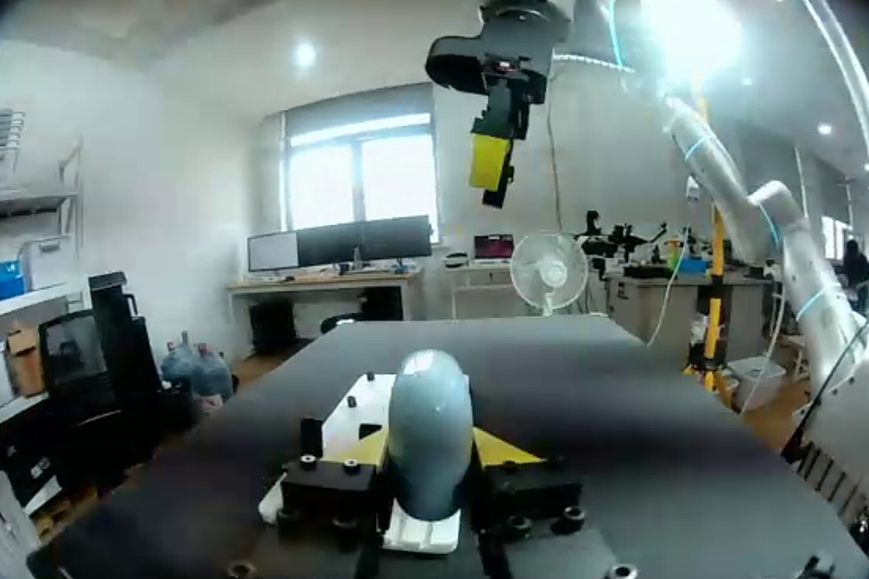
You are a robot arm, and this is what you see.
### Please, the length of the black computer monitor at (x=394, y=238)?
0.547 metres

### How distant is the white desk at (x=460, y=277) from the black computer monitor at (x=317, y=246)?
1.228 metres

